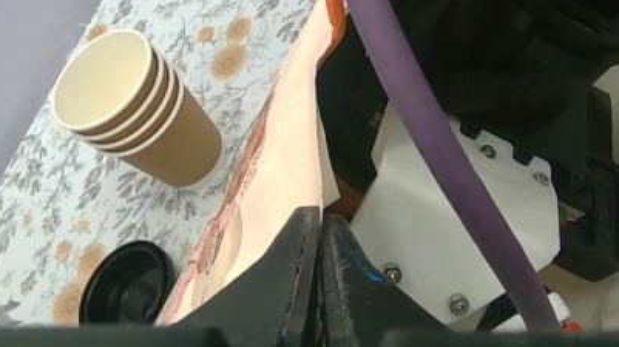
How far left/right must the TCP travel to sit in line with the black lid? Reply in plain English.
Just about 16.3 cm left.

Project the fingertip-to-black lid vector onto the approach axis: how long is it? Reply in plain English.
About 14.6 cm, forward only.

